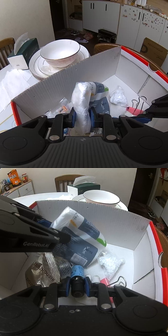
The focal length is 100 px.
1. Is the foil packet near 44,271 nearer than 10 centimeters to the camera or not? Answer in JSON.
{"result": false}
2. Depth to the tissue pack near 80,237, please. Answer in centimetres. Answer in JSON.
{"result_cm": 17.4}
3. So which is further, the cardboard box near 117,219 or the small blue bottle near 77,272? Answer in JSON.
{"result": "cardboard box"}
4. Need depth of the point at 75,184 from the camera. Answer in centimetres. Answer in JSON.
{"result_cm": 36.0}
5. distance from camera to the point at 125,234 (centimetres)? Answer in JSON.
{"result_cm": 21.7}
